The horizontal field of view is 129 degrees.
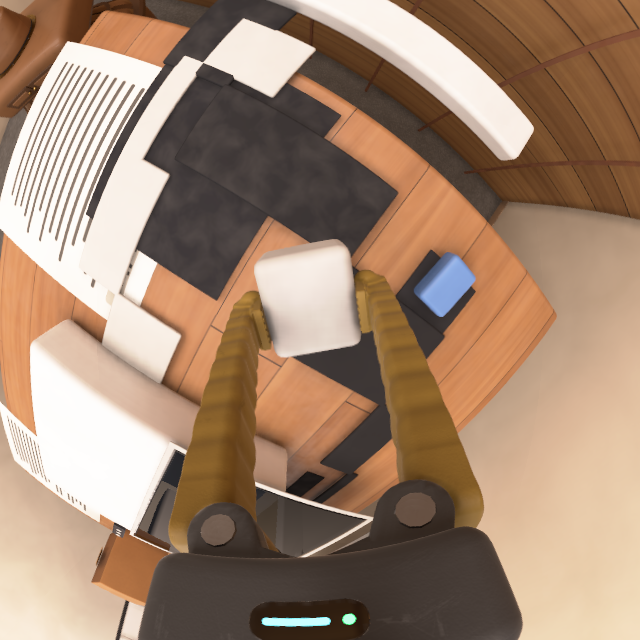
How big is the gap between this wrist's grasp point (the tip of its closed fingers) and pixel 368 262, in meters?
0.22

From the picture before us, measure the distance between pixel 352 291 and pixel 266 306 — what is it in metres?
0.06

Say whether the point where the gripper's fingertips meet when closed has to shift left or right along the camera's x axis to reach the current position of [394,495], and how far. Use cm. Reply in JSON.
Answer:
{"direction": "right", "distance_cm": 2.4}

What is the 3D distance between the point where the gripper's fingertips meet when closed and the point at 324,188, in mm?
216

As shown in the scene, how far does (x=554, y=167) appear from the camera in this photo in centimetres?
58.1

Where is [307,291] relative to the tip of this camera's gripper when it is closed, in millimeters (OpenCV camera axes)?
(-2, -8, -34)

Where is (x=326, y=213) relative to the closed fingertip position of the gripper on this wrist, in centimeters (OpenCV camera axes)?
(1.6, -13.7, 14.6)

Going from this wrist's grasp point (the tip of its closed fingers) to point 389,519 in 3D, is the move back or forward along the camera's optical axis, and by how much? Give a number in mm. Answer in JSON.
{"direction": "back", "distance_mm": 184}

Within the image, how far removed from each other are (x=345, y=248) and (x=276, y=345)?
0.291 feet

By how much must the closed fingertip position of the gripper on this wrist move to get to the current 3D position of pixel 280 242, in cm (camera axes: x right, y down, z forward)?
(-5.1, -10.2, 17.2)

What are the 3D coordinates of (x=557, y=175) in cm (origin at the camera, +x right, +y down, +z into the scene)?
(75.9, -46.2, 60.0)

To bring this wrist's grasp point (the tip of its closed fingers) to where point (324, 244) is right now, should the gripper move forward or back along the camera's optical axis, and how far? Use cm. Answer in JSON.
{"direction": "back", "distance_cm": 2.8}

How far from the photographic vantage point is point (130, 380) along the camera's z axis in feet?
1.41

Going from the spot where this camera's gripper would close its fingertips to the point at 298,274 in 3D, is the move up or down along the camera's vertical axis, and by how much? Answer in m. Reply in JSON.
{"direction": "up", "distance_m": 0.019}

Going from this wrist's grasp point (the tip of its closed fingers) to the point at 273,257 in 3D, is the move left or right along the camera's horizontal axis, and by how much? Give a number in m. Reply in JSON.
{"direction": "left", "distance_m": 0.026}

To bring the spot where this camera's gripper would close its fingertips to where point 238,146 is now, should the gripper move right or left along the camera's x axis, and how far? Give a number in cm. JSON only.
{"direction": "left", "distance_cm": 10.7}

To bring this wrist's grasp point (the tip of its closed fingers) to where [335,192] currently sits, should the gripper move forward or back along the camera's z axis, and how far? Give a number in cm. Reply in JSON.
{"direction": "forward", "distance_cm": 13.5}

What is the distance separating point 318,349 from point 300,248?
3.07 inches

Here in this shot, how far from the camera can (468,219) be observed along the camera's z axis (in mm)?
400

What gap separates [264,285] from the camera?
196 mm
